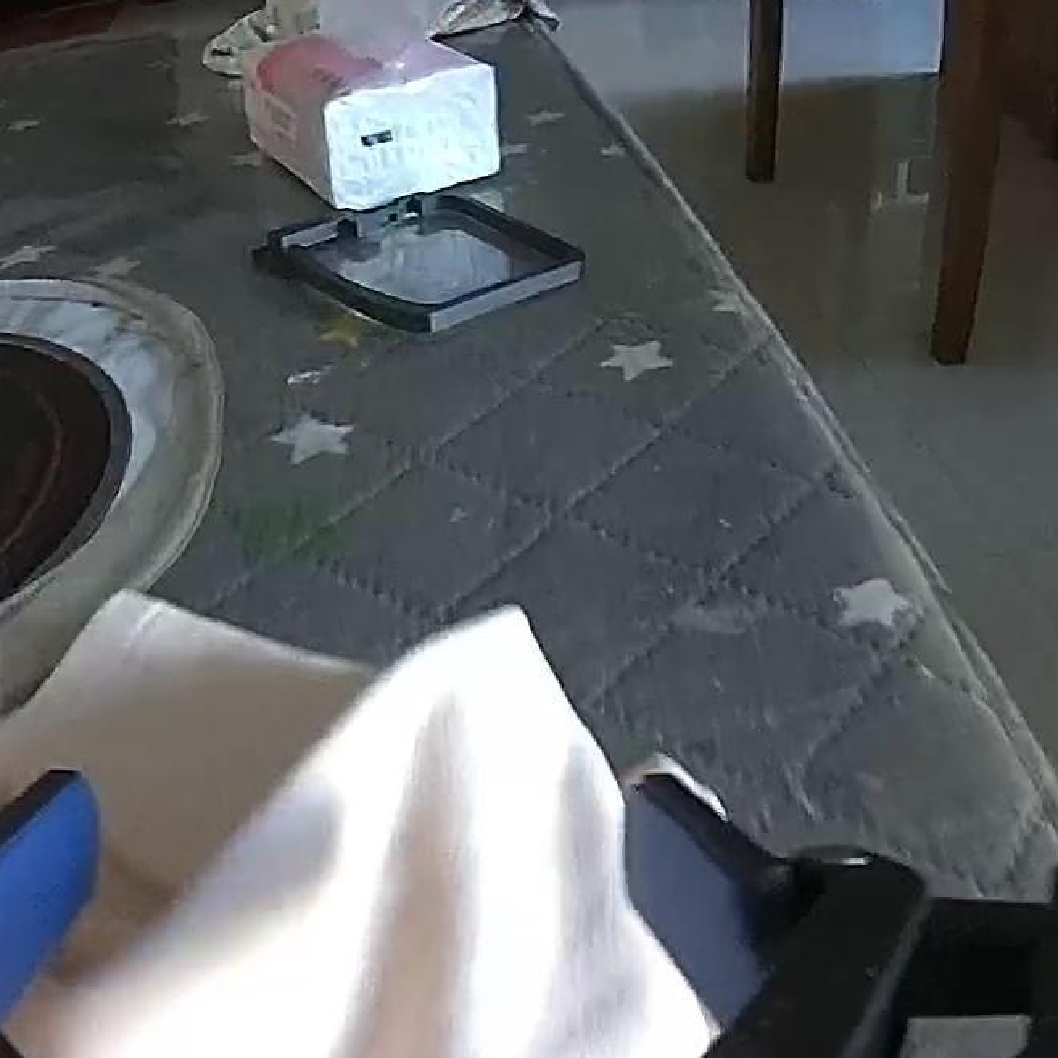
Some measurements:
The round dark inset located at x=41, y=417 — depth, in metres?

0.419 metres.

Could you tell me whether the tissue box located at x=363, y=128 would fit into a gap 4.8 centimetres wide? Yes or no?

No.

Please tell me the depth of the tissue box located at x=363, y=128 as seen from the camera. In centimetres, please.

49.8 centimetres.

